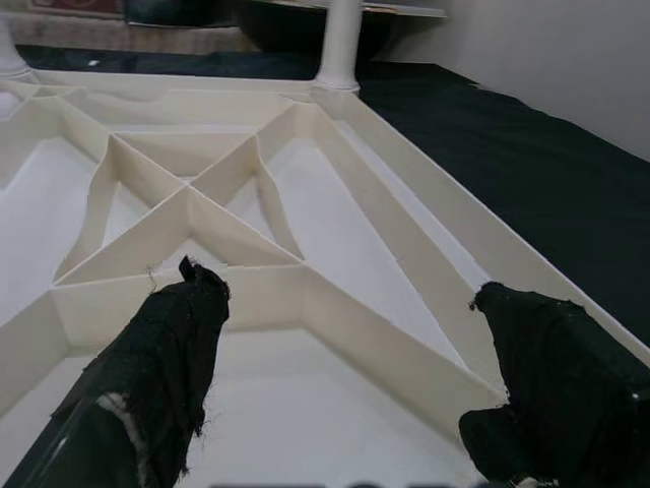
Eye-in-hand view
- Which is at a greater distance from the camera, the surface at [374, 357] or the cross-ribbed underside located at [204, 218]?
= cross-ribbed underside located at [204, 218]
